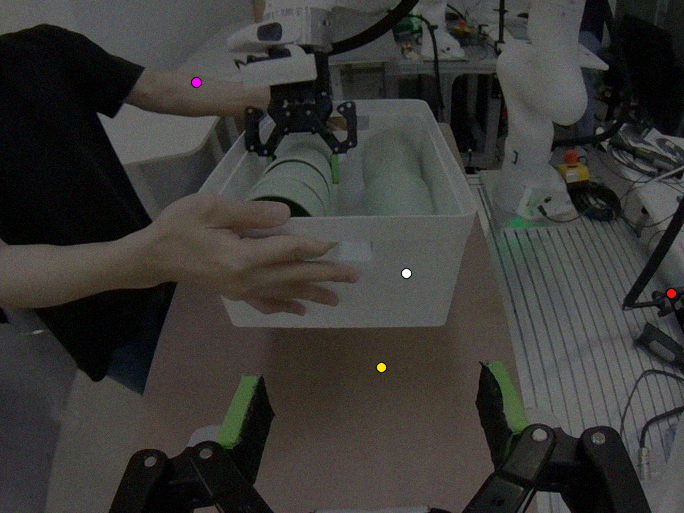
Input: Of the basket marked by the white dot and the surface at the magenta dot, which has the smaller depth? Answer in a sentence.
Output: Between the basket marked by the white dot and the surface at the magenta dot, the one more in the foreground is the basket marked by the white dot.
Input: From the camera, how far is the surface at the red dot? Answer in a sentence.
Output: The distance between the lens and the surface at the red dot is 62.5 centimeters.
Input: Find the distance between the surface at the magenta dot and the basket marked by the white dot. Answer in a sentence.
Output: The Euclidean distance from the surface at the magenta dot to the basket marked by the white dot measures 51.3 centimeters.
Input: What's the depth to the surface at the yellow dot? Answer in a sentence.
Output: By my estimate, the surface at the yellow dot is 56.9 centimeters from the camera.
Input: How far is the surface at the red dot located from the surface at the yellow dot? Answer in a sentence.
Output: In the real scene, the surface at the red dot and the surface at the yellow dot are separated by 66.3 centimeters, point to point.
